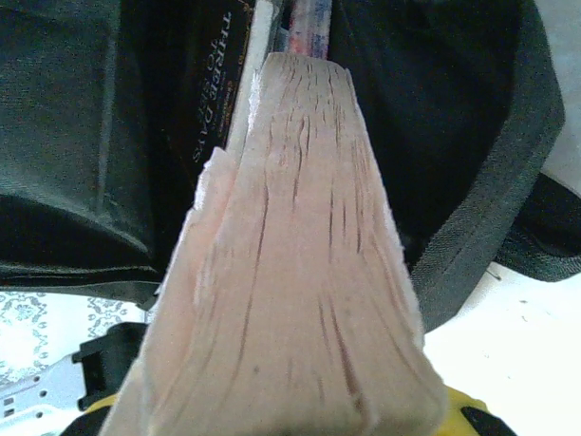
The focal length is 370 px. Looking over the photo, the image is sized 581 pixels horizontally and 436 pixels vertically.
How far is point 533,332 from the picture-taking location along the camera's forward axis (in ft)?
0.60

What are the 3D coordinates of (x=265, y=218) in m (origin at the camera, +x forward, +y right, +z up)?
(0.065, -0.004, 0.000)

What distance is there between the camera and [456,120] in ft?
0.65

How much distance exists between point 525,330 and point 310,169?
0.565 ft

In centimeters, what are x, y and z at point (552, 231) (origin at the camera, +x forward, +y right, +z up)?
(17.2, 12.1, -0.6)

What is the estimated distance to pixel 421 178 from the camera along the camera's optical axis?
0.21m

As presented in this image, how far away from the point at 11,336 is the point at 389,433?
74.5 cm

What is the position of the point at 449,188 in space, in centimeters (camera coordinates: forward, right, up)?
(20.4, 8.7, 1.6)

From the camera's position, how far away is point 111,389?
35.5 cm

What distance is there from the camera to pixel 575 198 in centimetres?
16.4

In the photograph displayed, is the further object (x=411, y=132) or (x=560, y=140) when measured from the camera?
(x=411, y=132)

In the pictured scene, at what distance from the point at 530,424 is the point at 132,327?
0.36 m

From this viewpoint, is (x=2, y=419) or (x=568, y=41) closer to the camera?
(x=568, y=41)

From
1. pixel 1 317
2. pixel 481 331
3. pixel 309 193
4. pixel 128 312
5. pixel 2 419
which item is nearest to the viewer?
pixel 309 193

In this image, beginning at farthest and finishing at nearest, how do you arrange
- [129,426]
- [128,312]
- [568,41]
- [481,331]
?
1. [128,312]
2. [481,331]
3. [568,41]
4. [129,426]

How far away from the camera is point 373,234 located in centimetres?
6.6

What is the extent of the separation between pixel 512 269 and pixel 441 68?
0.11 m

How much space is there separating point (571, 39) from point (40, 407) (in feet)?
1.57

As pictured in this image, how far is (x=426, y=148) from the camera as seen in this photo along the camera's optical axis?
0.21 m

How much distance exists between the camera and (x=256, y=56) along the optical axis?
8.30 inches

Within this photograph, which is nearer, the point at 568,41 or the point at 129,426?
the point at 129,426

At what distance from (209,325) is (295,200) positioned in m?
0.03

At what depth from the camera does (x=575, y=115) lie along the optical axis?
0.17 metres
